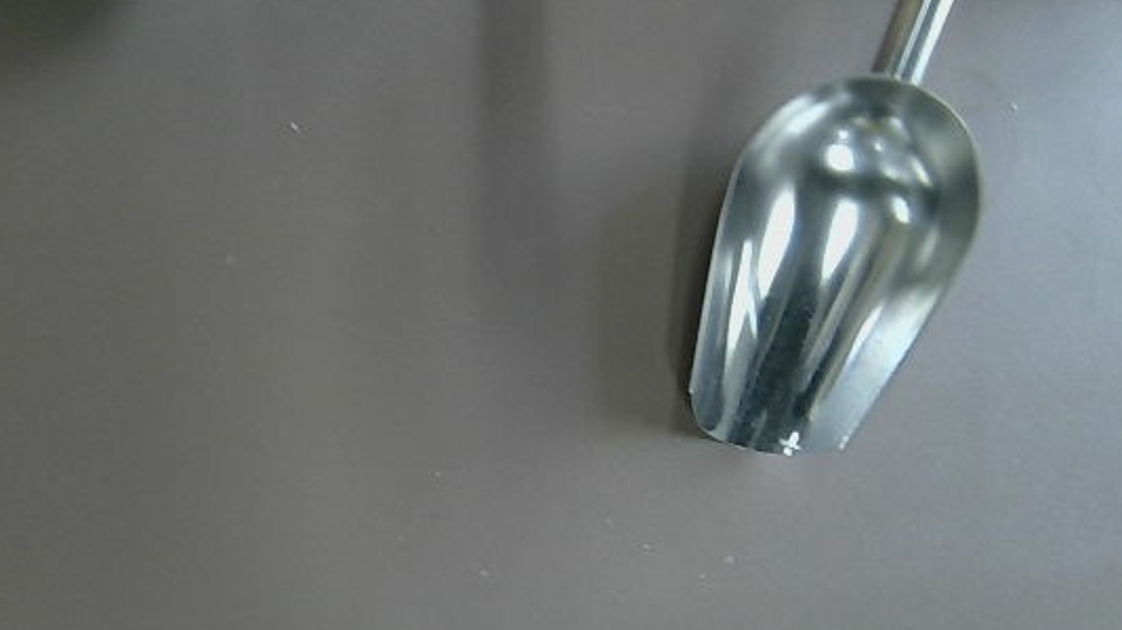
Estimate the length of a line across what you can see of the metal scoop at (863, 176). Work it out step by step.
True span ≈ 9.0 cm
Edge pixels: (765, 124), (971, 233)
Apparent span = √((971 - 765)² + (233 - 124)²) = 233 px
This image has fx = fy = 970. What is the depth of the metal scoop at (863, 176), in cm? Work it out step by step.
Depth = focal length × true span / apparent span = 970 × 9.0 / 233 = 37.5 cm
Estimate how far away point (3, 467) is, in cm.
35.9
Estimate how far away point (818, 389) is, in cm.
38.2
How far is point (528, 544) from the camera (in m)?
0.385
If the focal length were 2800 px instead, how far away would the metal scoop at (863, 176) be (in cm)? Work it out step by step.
Depth = focal length × true span / apparent span = 2800 × 9.0 / 233 = 108.2 cm
